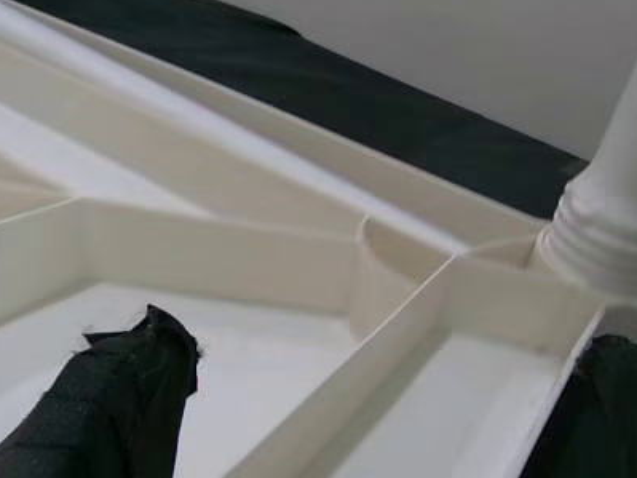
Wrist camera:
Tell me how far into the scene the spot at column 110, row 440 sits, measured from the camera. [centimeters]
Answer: 7.1 cm
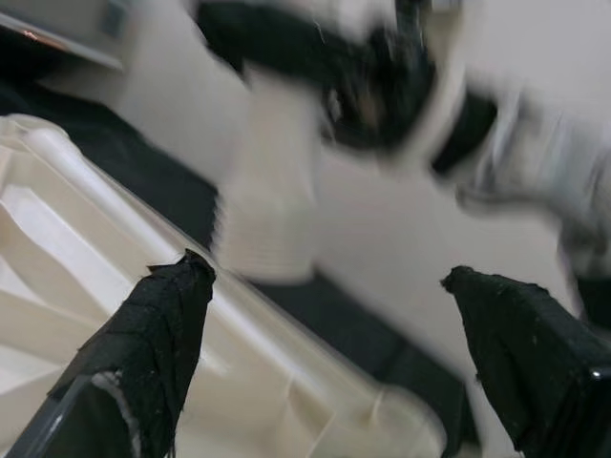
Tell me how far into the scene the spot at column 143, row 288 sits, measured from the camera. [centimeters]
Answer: 7.9 cm
